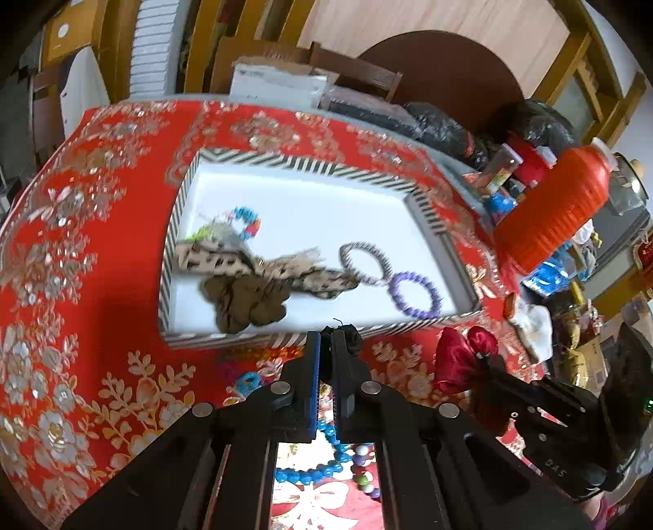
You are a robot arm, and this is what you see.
The depth of the point at (x=532, y=303) minus the depth of the point at (x=277, y=293) comes out to 21 cm.
The distance from the point at (x=503, y=140) to the point at (x=371, y=178) is 122 cm.
Relative to the camera, the point at (x=474, y=232) sits at a depth of 44 cm.
The distance between the lens and the point at (x=503, y=140) is 96 cm.
In camera coordinates, the point at (x=371, y=178) has a depth of 35 cm.
The picture puts the point at (x=255, y=94) at a depth of 53 cm.
The z-distance from the camera to the point at (x=516, y=247) is 37 cm.
